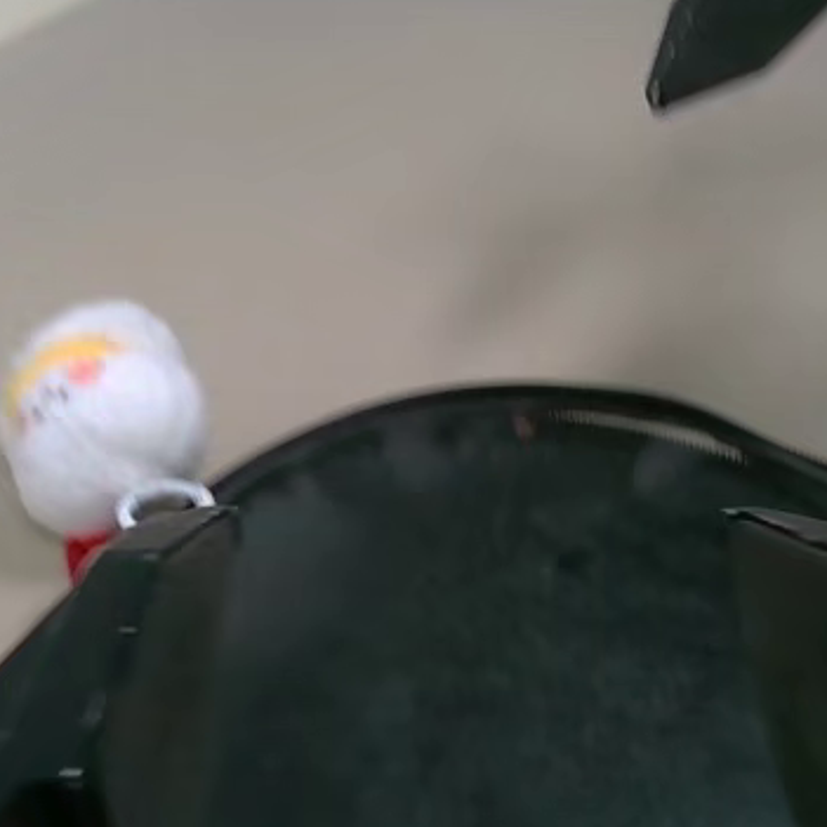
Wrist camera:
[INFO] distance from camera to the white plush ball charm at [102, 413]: 23.1 centimeters
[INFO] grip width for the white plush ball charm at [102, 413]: 5.2 centimeters
